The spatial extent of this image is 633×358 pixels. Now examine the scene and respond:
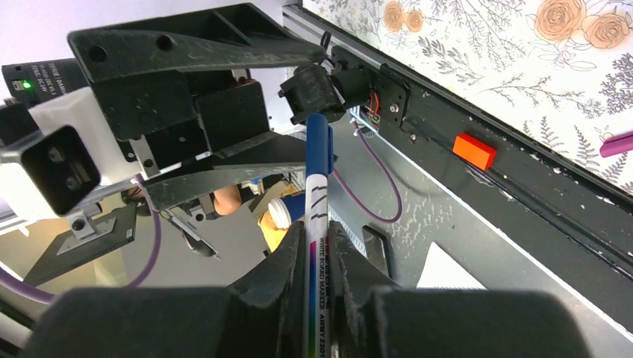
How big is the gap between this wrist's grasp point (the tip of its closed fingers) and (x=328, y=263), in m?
0.042

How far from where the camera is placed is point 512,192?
0.395m

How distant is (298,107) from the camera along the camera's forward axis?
1.608 ft

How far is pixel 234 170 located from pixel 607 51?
1.046 feet

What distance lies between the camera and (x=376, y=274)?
8.1 cm

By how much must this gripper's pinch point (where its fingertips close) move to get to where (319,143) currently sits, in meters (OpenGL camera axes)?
(0.001, 0.038, -0.015)

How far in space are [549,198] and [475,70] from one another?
0.168 metres

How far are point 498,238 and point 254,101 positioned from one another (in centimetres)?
37.9

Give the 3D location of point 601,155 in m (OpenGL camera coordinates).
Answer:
(0.263, 0.025, -0.298)

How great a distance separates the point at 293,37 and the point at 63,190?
0.151 meters

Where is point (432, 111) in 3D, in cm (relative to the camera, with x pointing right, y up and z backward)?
(15.9, 10.1, -45.4)

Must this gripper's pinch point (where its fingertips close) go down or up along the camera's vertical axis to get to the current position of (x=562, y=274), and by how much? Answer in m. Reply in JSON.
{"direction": "down", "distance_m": 0.089}

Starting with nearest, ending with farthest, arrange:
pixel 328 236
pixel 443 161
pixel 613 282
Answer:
pixel 328 236, pixel 613 282, pixel 443 161

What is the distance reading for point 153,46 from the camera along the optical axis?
16.2cm

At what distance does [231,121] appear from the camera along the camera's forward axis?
0.226m

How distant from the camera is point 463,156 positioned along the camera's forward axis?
42.1cm

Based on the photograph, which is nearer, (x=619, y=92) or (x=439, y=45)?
(x=619, y=92)

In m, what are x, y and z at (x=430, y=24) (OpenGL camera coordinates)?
(0.140, 0.201, -0.405)

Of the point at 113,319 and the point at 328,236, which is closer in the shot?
the point at 113,319

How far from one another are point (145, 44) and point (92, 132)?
66mm

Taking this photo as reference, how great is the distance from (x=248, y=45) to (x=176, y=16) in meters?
0.045

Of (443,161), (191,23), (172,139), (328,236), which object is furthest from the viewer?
(443,161)

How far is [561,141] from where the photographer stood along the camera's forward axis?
1.063ft

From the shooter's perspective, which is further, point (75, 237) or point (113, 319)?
point (75, 237)

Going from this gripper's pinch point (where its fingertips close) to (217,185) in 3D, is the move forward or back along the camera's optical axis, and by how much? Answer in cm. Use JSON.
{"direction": "forward", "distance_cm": 6.0}

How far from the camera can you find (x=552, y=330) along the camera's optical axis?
3.0 cm

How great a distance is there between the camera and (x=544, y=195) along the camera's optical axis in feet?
1.182
